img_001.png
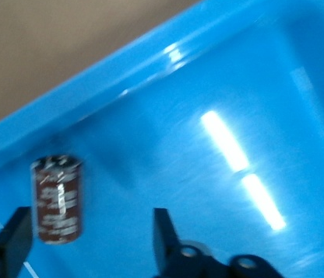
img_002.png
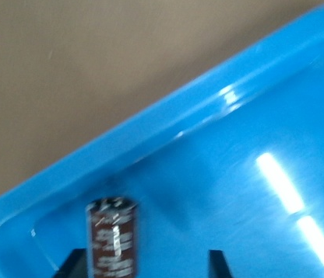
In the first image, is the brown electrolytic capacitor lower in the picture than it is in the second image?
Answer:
no
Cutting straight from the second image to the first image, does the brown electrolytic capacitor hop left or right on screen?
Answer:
left
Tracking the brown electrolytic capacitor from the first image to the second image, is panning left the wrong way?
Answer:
yes
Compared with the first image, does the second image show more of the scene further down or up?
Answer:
up
